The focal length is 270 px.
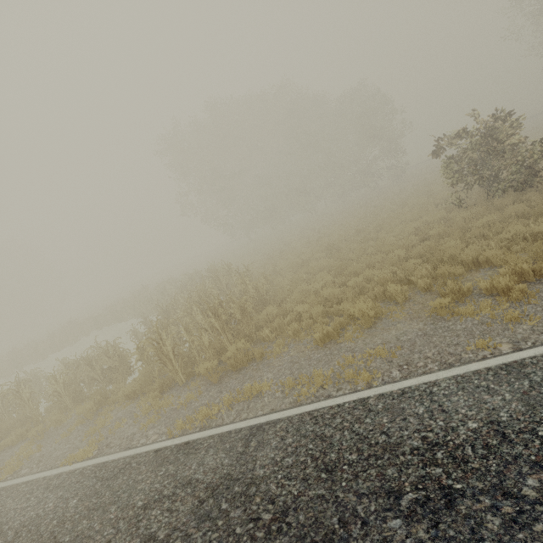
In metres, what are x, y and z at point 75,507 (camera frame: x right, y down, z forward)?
(-3.43, 4.13, 4.75)

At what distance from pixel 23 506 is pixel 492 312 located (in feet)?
32.7

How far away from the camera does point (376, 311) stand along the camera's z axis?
6.87m

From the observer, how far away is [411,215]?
14.6m

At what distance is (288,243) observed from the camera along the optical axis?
2462cm

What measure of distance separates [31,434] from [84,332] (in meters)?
18.6

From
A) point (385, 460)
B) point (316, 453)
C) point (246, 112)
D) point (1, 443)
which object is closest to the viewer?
point (385, 460)

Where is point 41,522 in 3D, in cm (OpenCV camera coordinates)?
(-403, 438, 475)

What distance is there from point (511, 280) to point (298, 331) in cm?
489

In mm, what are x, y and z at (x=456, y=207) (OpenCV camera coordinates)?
(8831, -3065, 12992)

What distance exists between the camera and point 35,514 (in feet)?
16.4

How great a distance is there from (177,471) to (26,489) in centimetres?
418

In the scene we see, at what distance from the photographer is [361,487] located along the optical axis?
10.3ft

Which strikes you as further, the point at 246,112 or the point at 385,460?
the point at 246,112

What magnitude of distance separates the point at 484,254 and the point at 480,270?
0.46m

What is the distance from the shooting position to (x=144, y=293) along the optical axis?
25.9 meters

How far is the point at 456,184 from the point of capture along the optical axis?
448 inches

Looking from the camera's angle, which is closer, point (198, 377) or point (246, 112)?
point (198, 377)

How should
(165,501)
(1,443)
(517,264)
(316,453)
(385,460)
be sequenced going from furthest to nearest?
(1,443) → (517,264) → (165,501) → (316,453) → (385,460)

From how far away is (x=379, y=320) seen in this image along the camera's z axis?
266 inches

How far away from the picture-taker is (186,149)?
31.4m

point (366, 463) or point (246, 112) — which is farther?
point (246, 112)
